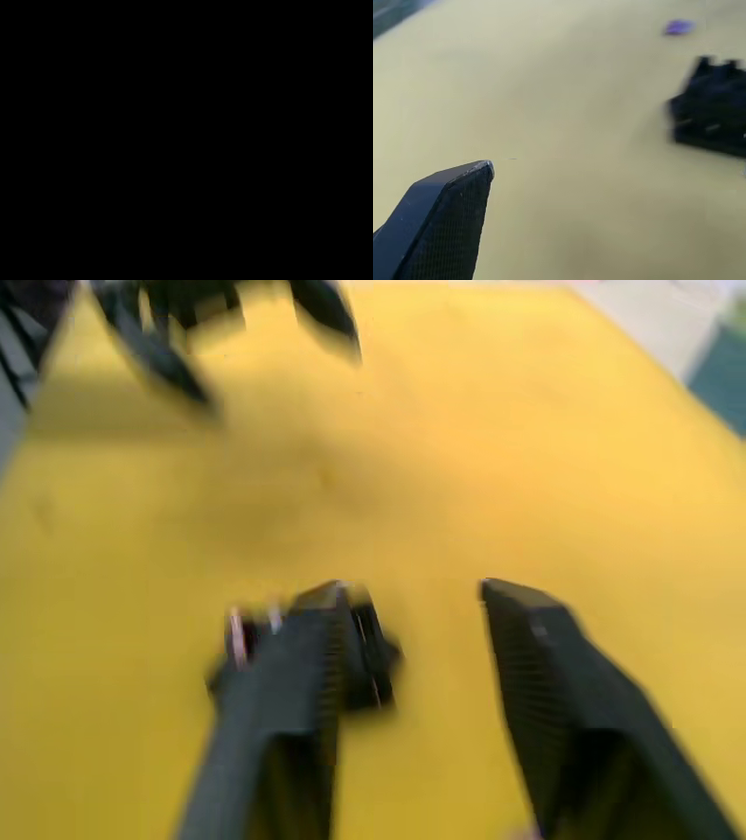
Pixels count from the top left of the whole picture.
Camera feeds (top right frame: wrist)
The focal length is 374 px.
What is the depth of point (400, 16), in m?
0.43
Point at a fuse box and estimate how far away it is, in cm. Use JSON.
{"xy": [742, 112], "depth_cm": 18.6}
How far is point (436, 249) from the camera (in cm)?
6.7
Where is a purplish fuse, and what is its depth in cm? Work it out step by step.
Pixel: (679, 27)
Opposite edges: (665, 27), (694, 27)
Apparent size = 694 - 665 = 29 px
True size: about 2.3 cm
Distance from the camera = focal length * true size / apparent size = 374 * 2.3 / 29 = 29.7 cm
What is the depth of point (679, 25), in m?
0.30
